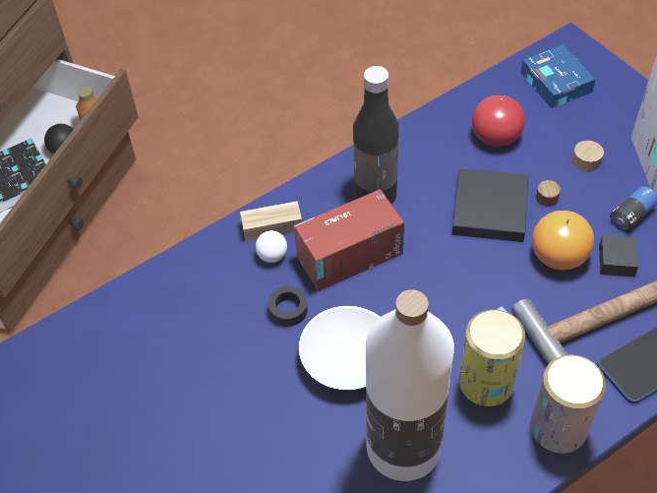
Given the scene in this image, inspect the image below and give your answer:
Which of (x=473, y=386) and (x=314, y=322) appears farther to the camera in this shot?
(x=314, y=322)

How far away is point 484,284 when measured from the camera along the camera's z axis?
130.7cm

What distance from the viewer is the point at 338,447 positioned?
1.18m

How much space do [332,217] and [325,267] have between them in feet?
0.22

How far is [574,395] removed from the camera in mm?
1073

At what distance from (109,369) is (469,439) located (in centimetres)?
45.8

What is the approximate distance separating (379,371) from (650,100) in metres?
0.63

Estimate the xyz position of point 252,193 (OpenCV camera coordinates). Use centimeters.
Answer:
(-17.4, -12.1, 224.1)

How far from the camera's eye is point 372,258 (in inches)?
51.64

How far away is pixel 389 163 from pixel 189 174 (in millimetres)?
1047

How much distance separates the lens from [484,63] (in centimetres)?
246.0

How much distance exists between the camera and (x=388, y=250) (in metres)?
1.32

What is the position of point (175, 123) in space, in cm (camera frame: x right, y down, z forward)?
(-37.1, -29.8, 238.0)

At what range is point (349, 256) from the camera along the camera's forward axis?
1.28m

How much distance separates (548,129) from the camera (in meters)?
1.47
